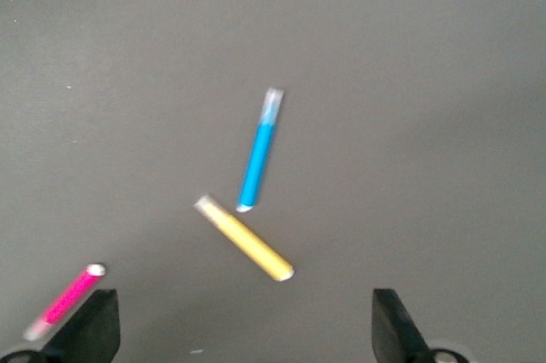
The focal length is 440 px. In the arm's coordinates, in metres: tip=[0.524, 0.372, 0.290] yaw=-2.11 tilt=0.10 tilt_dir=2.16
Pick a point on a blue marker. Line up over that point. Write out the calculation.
Blue marker: pixel (258, 152)
Going straight down, the gripper lands at: (264, 151)
Error right in the picture ≈ -0.006 m
Error up in the picture ≈ -0.001 m
Picture right, in the arm's axes = (cos(yaw), sin(yaw)) = (cos(-2.11), sin(-2.11)) = (-0.513, -0.858)
Picture up, in the arm's axes = (-sin(yaw), cos(yaw)) = (0.858, -0.513)
Move = error right × picture right + error up × picture up = -0.006 × (-0.513, -0.858) + (-0.001) × (0.858, -0.513) = (0.002, 0.006) m
New position = tip + move = (0.524, 0.372) + (0.002, 0.006) = (0.526, 0.378) m
Distance to move = √(0.002² + 0.006²) = 0.006 m
Lined up before the move (within 0.02 m)? 0.006 < 0.02, so yes
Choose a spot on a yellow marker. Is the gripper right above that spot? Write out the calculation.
Yellow marker: pixel (244, 238)
Going straight down, the gripper lands at: (264, 151)
Error right in the picture ≈ -0.022 m
Error up in the picture ≈ -0.097 m
Picture right, in the arm's axes = (cos(yaw), sin(yaw)) = (cos(-2.11), sin(-2.11)) = (-0.513, -0.858)
Picture up, in the arm's axes = (-sin(yaw), cos(yaw)) = (0.858, -0.513)
Move = error right × picture right + error up × picture up = -0.022 × (-0.513, -0.858) + (-0.097) × (0.858, -0.513) = (-0.072, 0.069) m
New position = tip + move = (0.524, 0.372) + (-0.072, 0.069) = (0.452, 0.441) m
Distance to move = √((-0.072)² + 0.069²) = 0.100 m
Lined up (within 0.02 m)? 0.100 ≥ 0.02, so no
